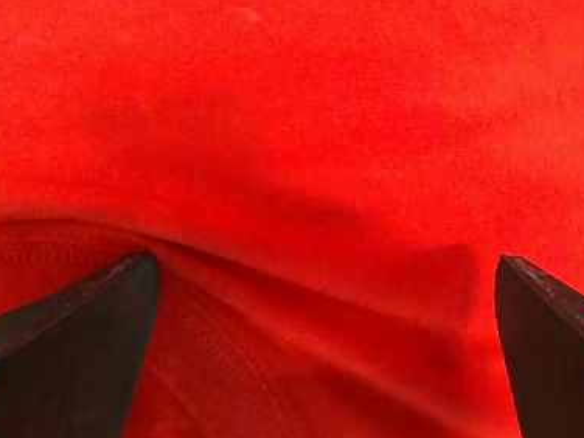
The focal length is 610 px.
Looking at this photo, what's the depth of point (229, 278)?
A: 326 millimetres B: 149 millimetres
B
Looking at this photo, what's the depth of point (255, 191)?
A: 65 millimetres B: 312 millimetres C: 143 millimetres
C
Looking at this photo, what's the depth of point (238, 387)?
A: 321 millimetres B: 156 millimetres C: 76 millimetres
B
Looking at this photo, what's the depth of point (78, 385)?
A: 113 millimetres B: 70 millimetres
A
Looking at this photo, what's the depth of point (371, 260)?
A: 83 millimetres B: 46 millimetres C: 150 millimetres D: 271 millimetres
C
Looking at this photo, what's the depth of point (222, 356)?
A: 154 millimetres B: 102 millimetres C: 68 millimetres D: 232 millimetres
A
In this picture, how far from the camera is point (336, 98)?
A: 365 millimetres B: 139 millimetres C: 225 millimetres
B
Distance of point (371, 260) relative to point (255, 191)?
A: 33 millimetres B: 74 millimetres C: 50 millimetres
A
